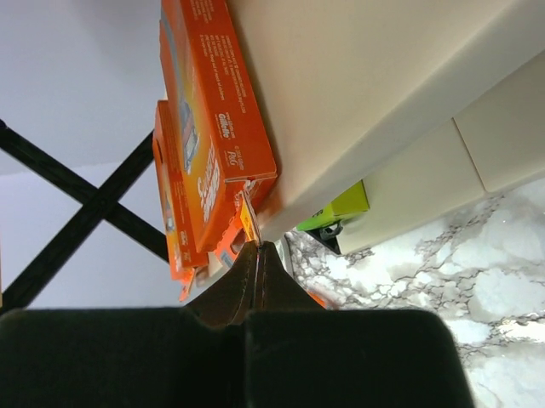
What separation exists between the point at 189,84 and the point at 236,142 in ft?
0.190

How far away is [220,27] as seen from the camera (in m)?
0.171

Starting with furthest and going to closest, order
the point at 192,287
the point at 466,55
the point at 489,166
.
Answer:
the point at 192,287
the point at 489,166
the point at 466,55

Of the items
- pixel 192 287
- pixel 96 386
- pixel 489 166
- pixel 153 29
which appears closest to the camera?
pixel 96 386

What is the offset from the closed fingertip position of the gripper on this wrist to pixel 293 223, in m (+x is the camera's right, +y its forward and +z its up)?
(0.015, 0.019, 0.010)

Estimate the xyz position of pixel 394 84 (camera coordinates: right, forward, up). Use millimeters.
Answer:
(29, 80, 29)

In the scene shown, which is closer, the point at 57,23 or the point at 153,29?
the point at 57,23

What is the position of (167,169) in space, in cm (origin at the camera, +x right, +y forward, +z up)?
(-10.5, 32.6, 3.5)

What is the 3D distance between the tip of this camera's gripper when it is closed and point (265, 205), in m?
0.024

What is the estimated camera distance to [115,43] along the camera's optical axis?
17.47 inches

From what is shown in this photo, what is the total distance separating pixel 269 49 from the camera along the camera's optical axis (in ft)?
0.468

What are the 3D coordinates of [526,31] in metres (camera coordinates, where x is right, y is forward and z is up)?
(0.047, 0.062, 0.033)

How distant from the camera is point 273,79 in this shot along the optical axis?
0.141 meters

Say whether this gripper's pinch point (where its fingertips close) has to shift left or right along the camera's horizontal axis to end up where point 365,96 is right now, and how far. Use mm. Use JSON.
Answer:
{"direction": "right", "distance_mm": 31}

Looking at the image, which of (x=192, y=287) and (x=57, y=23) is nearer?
(x=192, y=287)

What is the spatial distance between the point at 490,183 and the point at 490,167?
0.013 meters

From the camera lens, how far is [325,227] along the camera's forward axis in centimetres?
44.3

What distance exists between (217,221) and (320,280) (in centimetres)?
45.1

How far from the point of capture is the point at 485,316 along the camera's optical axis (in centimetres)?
31.7

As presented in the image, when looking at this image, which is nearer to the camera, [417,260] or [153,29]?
[417,260]

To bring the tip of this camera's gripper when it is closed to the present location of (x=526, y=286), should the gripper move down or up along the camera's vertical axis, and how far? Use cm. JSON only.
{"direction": "down", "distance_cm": 4.9}

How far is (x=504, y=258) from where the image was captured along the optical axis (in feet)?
0.961

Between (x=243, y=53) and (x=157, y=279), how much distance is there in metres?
0.821

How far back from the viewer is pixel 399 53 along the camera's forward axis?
78 mm

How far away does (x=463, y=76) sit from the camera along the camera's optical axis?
72 mm

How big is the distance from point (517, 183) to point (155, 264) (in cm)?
82.9

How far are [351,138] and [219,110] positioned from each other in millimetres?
74
